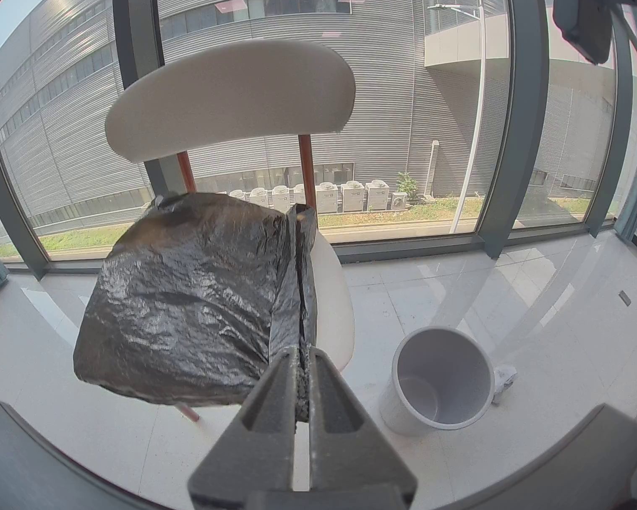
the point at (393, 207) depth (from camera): 0.983 metres
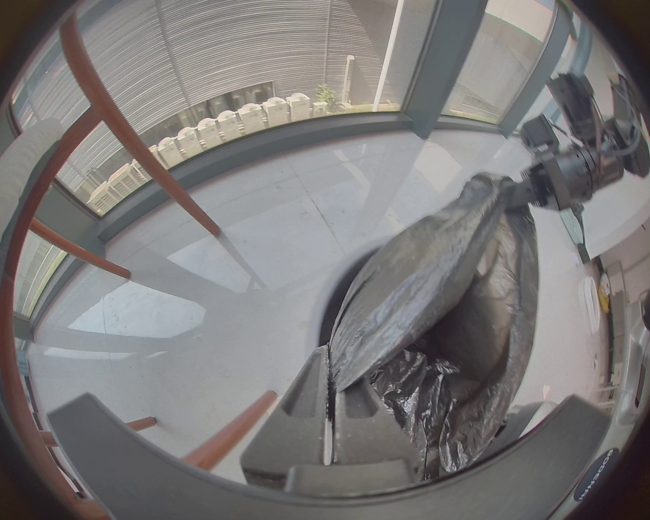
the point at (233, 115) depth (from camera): 0.444 metres
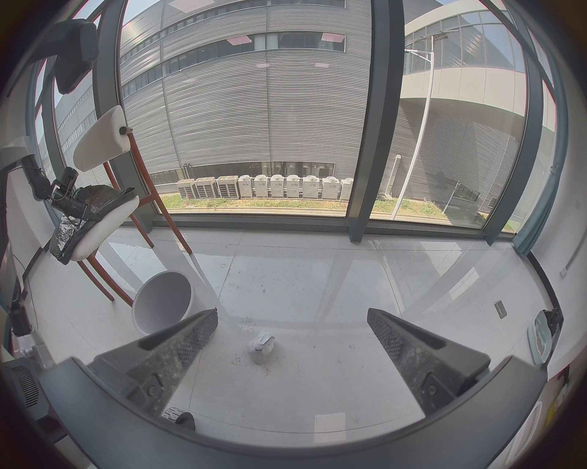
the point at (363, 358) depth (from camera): 0.453 metres
